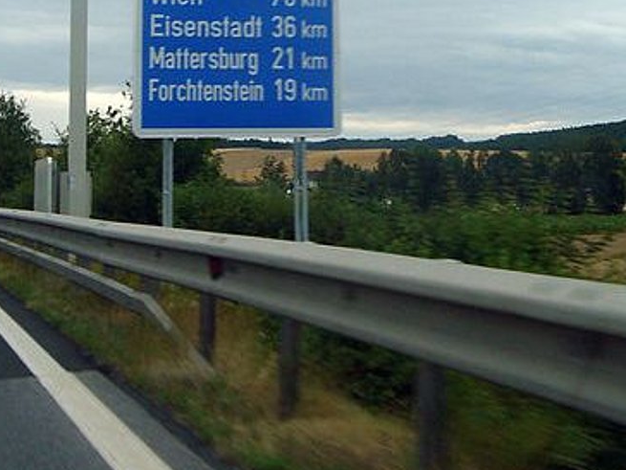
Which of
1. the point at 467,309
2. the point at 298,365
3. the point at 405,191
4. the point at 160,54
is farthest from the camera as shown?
the point at 160,54

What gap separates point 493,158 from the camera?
1021 cm

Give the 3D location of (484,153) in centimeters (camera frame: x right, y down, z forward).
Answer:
(139, -66, 1047)

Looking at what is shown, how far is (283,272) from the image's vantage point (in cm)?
627

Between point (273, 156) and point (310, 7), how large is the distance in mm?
5803

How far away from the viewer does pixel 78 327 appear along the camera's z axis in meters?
10.7

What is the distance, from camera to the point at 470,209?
29.8 feet

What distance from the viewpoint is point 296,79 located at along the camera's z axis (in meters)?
12.7

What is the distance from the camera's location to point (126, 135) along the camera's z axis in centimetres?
2993

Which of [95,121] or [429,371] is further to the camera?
[95,121]

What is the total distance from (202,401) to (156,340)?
1654 mm

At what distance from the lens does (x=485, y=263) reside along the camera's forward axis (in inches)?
315

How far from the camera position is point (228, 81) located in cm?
1266

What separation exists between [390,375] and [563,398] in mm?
3480

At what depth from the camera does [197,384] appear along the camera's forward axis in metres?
7.49

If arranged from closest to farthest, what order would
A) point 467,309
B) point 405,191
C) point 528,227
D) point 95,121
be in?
point 467,309, point 528,227, point 405,191, point 95,121

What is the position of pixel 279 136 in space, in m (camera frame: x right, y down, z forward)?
(-0.33, -0.98, 12.71)

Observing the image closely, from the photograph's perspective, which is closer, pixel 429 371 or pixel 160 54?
pixel 429 371

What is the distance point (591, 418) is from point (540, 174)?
4.40 meters

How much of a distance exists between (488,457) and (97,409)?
117 inches

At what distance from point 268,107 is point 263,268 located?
20.6 ft

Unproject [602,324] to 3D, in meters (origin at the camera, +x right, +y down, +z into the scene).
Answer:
(0.79, 0.24, 3.56)
